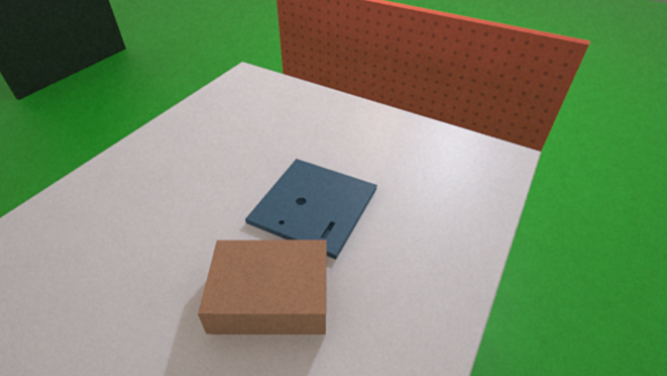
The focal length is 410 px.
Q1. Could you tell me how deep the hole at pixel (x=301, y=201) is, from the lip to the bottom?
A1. 8 millimeters

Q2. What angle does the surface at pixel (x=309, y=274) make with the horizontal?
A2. 0 deg

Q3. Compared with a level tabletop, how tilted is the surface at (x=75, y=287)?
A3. 0 deg

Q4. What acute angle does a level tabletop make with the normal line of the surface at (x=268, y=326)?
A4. 0 deg

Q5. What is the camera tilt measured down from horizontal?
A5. 44 deg

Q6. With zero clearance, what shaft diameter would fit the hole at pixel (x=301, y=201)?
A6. 17 millimeters

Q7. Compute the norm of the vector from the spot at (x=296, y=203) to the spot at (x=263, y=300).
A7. 201 millimeters

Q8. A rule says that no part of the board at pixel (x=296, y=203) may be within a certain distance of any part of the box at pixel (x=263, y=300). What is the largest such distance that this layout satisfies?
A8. 9 millimeters

